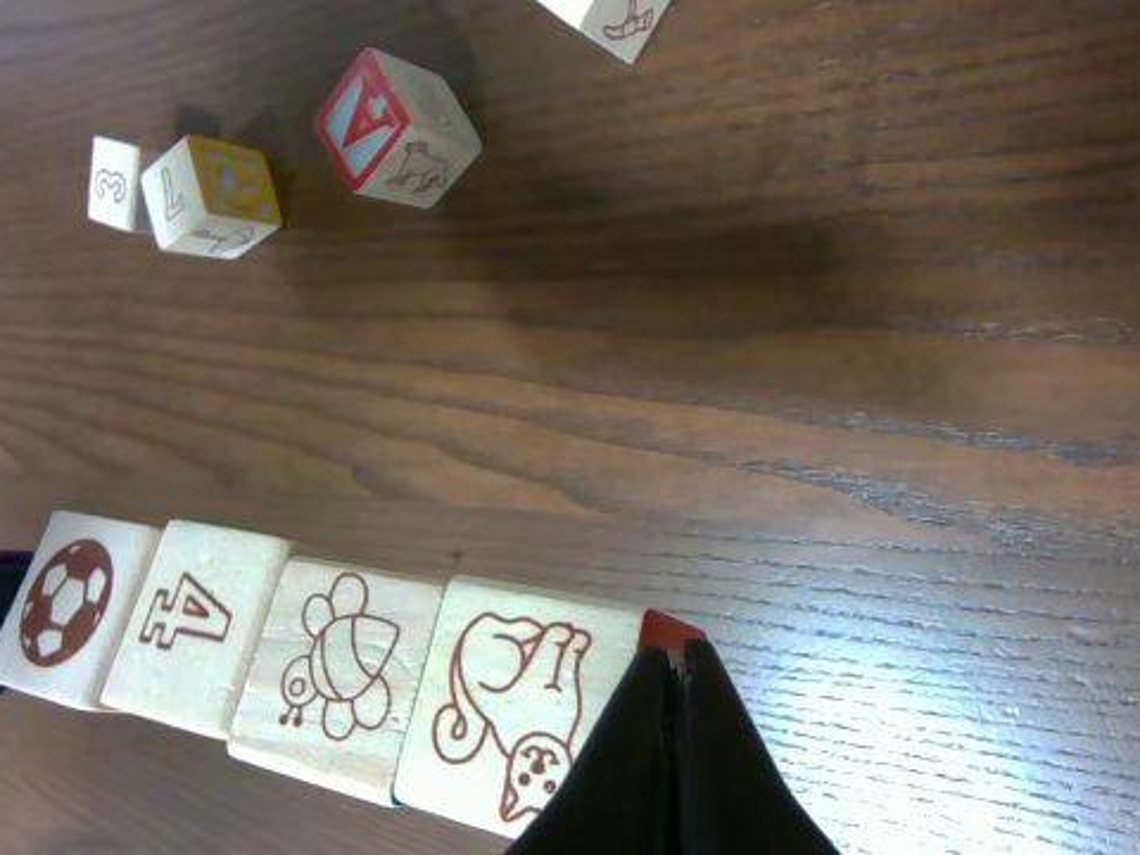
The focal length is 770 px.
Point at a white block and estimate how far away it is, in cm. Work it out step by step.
Pixel: (67, 621)
Opposite edges: (40, 695), (100, 519)
Size in the image = √((100 - 40)² + (695 - 519)²) = 186 px
Actual size ≈ 3.2 cm
Depth = focal length × actual size / size in the image = 770 × 3.2 / 186 = 13.2 cm
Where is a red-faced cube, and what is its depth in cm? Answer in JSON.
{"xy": [393, 122], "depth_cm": 21.1}
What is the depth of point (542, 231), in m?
0.227
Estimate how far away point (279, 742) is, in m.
0.114
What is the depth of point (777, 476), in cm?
19.9
